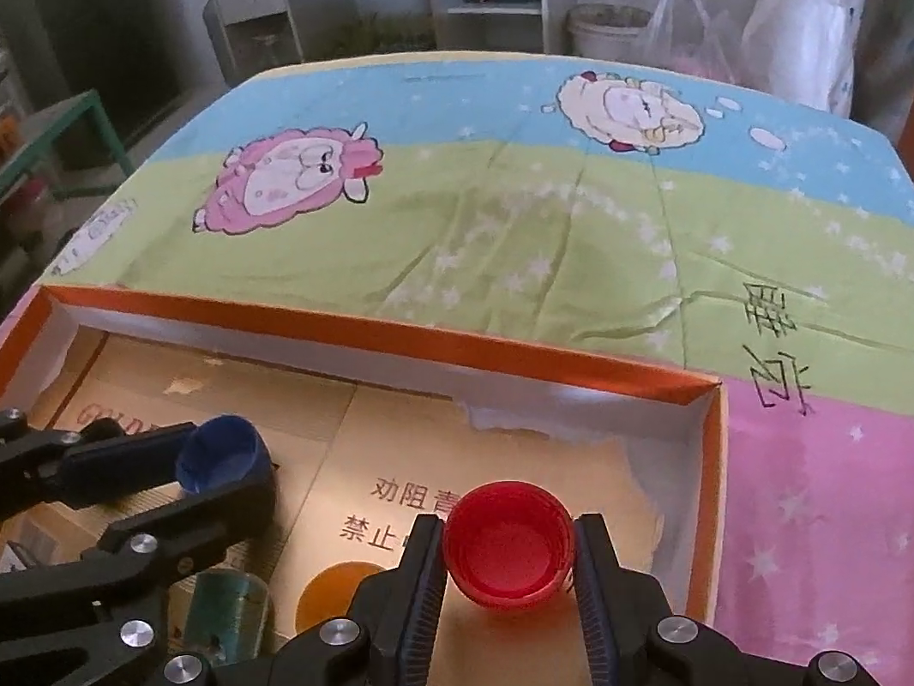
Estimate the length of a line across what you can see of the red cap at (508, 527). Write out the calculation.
Physical size ~ 2.9 cm
Edges: (508, 481), (508, 609)
Apparent size = 609 - 481 = 128 px
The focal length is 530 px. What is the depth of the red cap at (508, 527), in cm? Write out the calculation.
Depth = focal length * physical size / apparent size = 530 * 2.9 / 128 = 12.0 cm
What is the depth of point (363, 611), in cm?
8.3
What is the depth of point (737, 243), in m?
0.210
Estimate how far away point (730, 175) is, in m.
0.239
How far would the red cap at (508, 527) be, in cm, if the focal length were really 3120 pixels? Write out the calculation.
Depth = focal length * physical size / apparent size = 3120 * 2.9 / 128 = 70.7 cm
